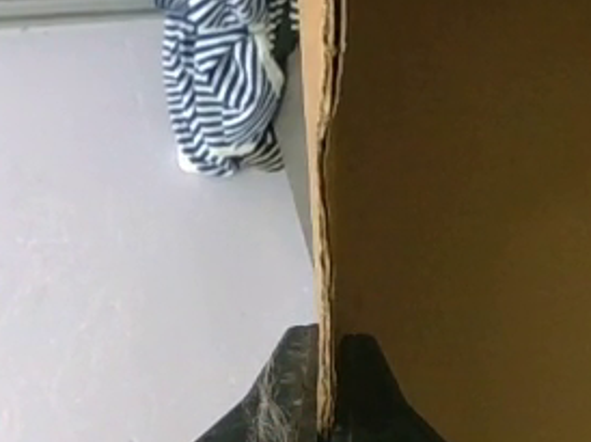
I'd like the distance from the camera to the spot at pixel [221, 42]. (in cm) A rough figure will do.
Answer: 67cm.
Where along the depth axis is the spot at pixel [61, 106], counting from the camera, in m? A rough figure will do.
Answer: 0.79m.
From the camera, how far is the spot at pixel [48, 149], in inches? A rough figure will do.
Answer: 30in.
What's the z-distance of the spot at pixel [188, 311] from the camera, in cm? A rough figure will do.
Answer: 74cm.
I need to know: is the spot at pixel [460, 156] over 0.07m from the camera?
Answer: Yes.
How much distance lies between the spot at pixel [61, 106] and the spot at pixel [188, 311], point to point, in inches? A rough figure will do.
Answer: 9in.
